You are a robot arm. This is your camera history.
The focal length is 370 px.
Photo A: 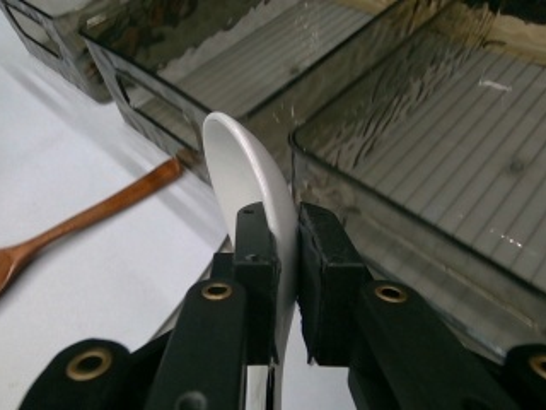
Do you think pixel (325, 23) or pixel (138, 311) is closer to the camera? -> pixel (138, 311)
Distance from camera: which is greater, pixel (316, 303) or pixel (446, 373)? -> pixel (316, 303)
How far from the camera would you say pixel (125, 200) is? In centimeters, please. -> 23.8
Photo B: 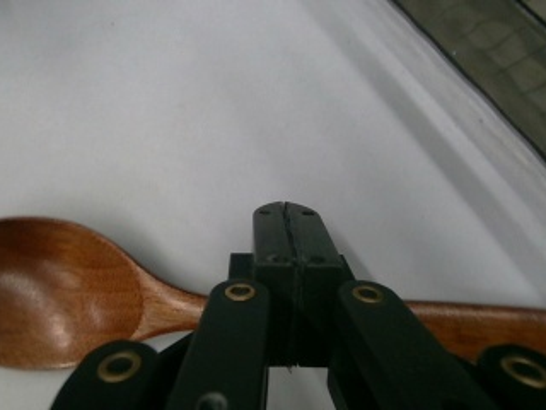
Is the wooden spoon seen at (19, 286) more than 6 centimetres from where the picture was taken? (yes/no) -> yes
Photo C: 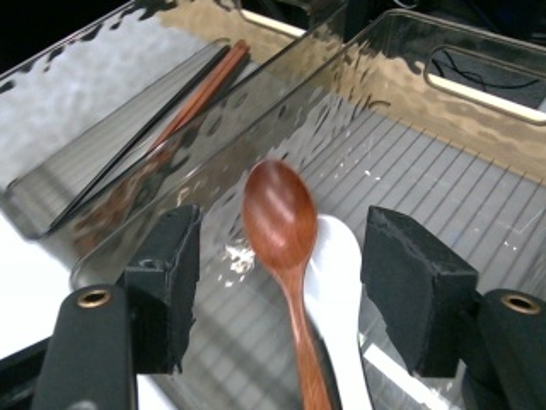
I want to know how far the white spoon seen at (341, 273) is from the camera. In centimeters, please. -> 20.9
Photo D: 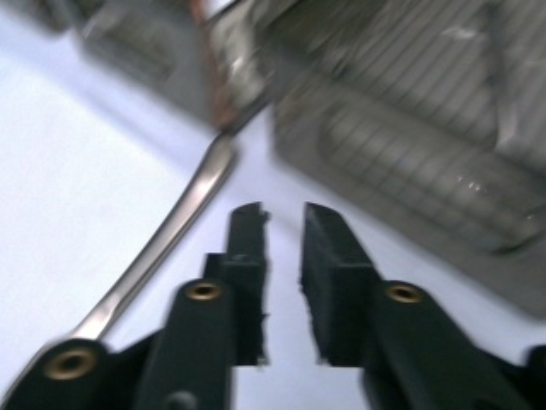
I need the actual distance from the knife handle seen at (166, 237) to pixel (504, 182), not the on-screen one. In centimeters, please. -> 14.3
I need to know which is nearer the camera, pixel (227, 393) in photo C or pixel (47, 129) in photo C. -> pixel (227, 393) in photo C
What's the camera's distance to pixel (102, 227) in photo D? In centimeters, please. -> 19.0
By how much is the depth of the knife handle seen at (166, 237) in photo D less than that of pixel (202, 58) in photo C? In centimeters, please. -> 18.3
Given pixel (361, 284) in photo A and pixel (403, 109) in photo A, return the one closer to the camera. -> pixel (361, 284) in photo A
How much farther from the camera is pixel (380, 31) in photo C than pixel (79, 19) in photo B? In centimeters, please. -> 10.8
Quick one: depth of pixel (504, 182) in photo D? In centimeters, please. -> 12.2
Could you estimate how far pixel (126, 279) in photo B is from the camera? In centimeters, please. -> 8.5
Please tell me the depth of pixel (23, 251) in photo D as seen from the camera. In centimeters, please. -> 18.5
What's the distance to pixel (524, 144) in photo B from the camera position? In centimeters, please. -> 12.8
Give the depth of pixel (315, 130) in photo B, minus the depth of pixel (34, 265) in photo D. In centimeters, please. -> -5.1
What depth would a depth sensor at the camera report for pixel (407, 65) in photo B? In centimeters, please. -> 14.0
